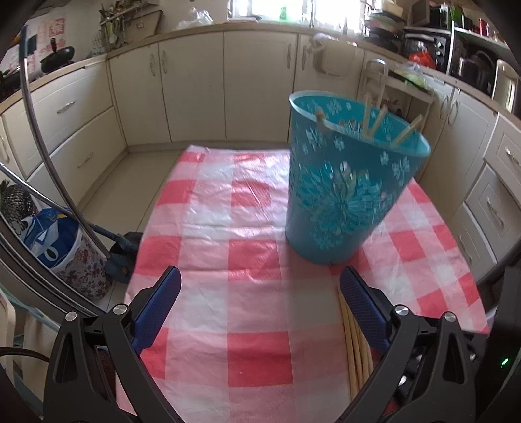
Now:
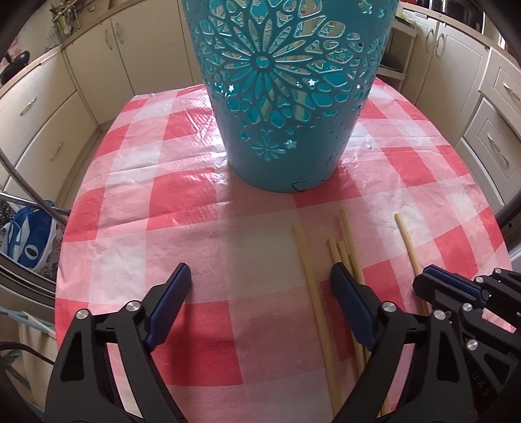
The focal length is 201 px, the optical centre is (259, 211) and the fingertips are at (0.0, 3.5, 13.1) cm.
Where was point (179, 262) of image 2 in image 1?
[255, 305]
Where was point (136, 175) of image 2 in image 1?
[211, 233]
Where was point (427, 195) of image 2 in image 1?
[416, 267]
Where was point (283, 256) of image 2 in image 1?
[322, 306]
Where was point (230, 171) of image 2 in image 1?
[287, 244]
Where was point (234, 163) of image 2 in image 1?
[294, 241]
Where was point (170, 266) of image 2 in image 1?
[248, 307]
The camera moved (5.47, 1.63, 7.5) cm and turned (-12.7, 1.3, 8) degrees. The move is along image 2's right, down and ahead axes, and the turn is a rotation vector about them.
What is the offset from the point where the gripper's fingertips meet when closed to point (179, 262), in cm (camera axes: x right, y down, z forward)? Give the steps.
Match in image 1: (255, 305)
Lens distortion: too large to triangulate
Estimated depth: about 12.3 cm
Right of the camera: about -5.3 cm
Down from the camera: about 3.4 cm
Offset = (right, down, depth) - fingertips = (-5.3, 3.4, 12.3) - (0.0, 3.5, 13.1) = (-5.3, -0.1, -0.8) cm
Would the fingertips close on that exact spot? no
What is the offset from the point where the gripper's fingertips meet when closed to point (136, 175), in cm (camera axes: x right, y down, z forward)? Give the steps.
Match in image 1: (211, 233)
Lens distortion: too large to triangulate
Estimated depth: about 16.4 cm
Right of the camera: about -11.7 cm
Down from the camera: about -3.4 cm
Offset = (right, down, depth) - fingertips = (-11.7, -3.4, 16.4) - (0.0, 3.5, 13.1) = (-11.7, -6.9, 3.3) cm
Would the fingertips close on that exact spot? no
